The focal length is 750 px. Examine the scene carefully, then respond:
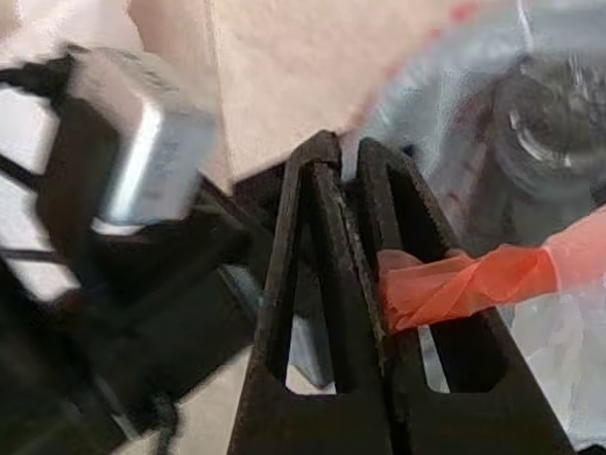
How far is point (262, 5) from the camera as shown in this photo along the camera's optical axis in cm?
57.6

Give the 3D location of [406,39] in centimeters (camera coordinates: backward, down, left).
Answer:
(-53.8, -13.7, -7.4)

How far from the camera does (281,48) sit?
580mm

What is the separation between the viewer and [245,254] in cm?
26.1

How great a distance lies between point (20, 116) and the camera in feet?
1.749

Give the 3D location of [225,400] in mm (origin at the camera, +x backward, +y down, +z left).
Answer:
(-723, 165, 75)

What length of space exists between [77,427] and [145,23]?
45.0cm

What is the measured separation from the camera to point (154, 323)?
246 mm

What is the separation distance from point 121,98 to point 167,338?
3.34 inches

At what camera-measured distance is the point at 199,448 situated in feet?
2.464

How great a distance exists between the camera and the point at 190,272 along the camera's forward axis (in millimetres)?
248

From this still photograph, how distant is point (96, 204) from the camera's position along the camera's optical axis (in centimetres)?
21.0

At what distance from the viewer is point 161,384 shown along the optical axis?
0.824ft

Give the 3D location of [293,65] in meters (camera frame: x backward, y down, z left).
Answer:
(-0.579, -0.127, 0.008)
